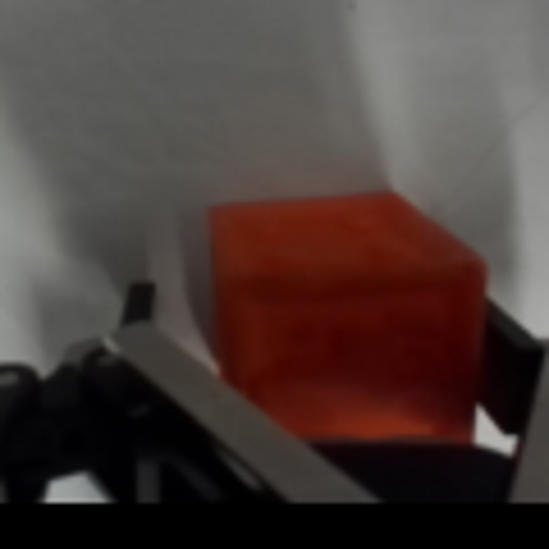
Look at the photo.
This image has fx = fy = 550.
From where the picture was taken, the red cube at 345,308 is about 11.8 centimetres away.
Between the point at 199,130 and the red cube at 345,308, the distance is 6.8 centimetres.
The range from the camera to the point at 336,157 is 16.1 centimetres.
The point at 226,52 sits 14.6 centimetres from the camera.
Depth comparison of the point at 263,340 and the point at 199,130: the farther is the point at 199,130.
